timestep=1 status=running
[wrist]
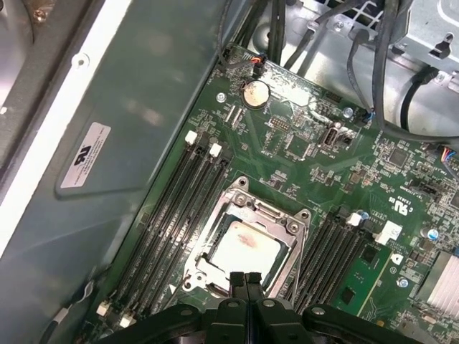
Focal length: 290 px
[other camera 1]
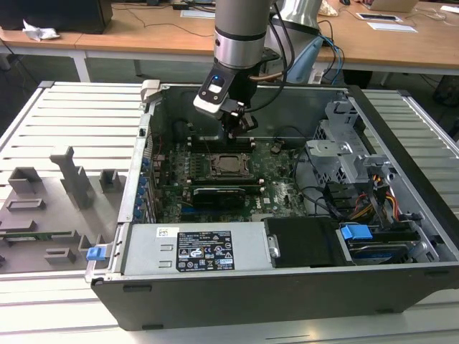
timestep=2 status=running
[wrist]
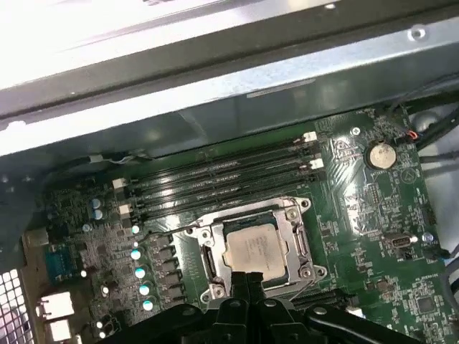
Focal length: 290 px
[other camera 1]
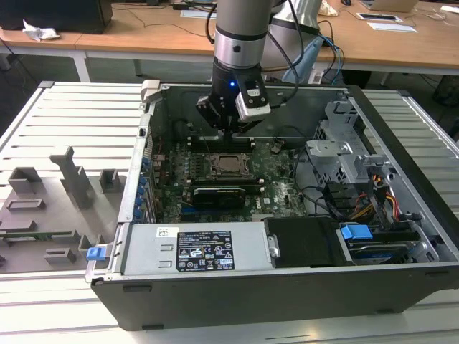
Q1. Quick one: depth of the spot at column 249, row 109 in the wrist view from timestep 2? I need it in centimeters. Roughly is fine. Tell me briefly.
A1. It's about 14 centimeters away.

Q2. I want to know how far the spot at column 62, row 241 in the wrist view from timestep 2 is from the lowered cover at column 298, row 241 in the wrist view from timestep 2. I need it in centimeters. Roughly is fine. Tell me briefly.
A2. I'd say 19 centimeters.

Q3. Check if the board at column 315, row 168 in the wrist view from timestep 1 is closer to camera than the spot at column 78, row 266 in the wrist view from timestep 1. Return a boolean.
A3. False

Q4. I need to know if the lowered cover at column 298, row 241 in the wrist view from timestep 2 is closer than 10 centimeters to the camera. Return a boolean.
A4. False

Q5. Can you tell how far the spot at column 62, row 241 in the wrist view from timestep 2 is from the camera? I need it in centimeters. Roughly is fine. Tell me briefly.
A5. Estimated at 23 centimeters.

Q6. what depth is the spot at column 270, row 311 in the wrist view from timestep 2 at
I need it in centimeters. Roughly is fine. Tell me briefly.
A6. That's 11 centimeters.

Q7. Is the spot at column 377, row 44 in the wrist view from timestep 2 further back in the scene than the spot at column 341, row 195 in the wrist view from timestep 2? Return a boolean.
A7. False

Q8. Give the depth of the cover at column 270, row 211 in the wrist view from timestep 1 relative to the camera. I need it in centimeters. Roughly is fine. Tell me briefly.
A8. About 22 centimeters.

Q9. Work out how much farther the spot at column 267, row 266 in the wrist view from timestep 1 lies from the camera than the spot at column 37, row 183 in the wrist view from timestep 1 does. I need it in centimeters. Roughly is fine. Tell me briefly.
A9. Looks like 14 centimeters.

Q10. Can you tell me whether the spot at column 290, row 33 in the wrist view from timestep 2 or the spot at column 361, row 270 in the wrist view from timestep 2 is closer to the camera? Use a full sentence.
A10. I'd say the spot at column 290, row 33 in the wrist view from timestep 2.

